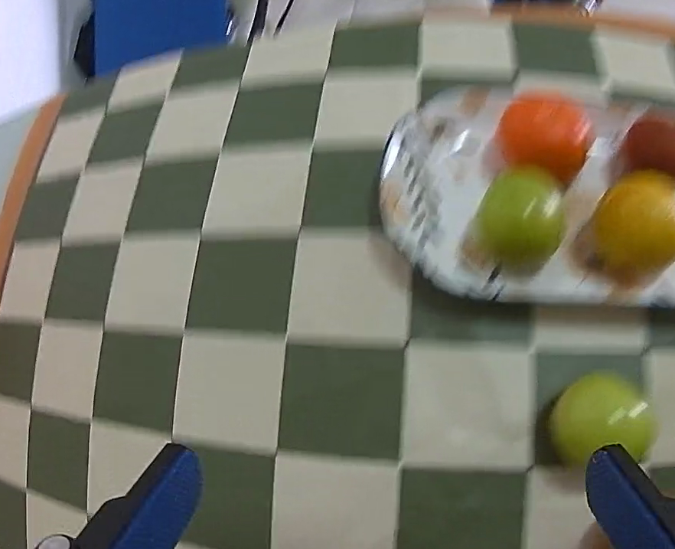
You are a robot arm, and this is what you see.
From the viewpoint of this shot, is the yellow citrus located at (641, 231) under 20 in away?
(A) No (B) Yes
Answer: (B)
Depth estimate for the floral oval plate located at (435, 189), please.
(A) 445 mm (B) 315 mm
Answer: (B)
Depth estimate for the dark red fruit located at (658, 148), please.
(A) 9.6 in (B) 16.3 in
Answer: (A)
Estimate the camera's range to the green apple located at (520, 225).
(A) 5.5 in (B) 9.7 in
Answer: (B)
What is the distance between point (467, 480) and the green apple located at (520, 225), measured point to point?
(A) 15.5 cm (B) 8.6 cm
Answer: (A)
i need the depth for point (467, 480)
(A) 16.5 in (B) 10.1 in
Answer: (B)
